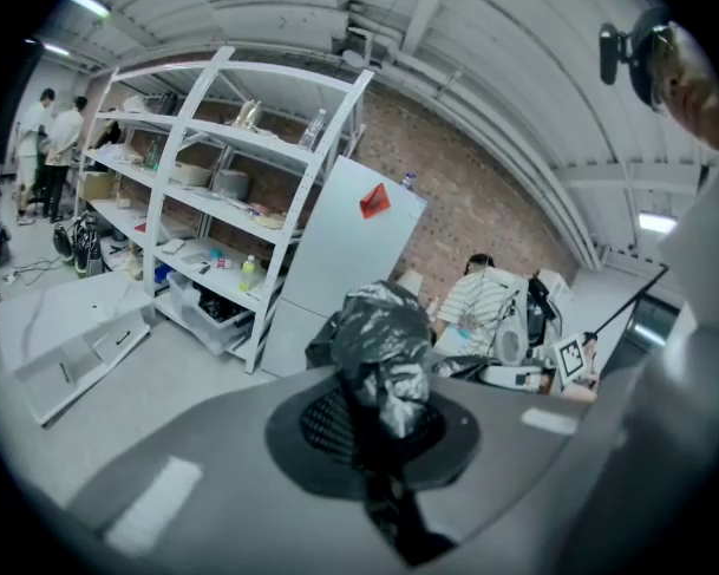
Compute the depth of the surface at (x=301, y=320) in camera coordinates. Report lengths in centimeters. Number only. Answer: 107.0
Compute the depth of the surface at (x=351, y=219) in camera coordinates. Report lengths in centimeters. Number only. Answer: 87.8
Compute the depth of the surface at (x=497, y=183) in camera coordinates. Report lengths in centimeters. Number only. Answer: 142.7
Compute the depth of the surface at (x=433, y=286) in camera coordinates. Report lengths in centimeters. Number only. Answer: 178.2
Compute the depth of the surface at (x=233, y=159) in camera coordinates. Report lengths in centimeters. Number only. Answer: 116.5
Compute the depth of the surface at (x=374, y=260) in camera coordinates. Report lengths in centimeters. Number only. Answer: 96.7
